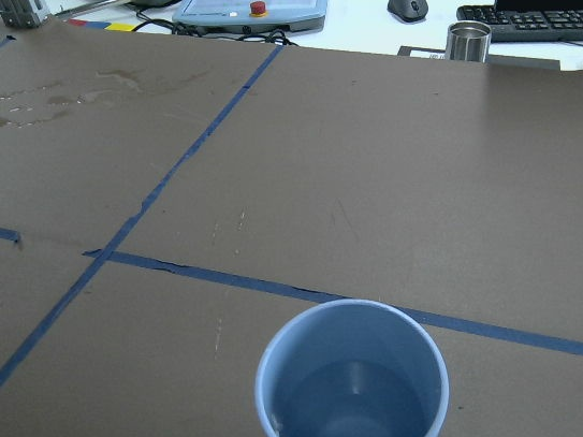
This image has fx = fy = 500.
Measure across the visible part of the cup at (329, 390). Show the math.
Real size ≈ 7.7 cm
Edge pixels: (254, 390), (448, 390)
Size in the image = 448 − 254 = 194 px
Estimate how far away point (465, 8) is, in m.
0.978
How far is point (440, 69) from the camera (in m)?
0.616
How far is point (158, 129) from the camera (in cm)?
53.4
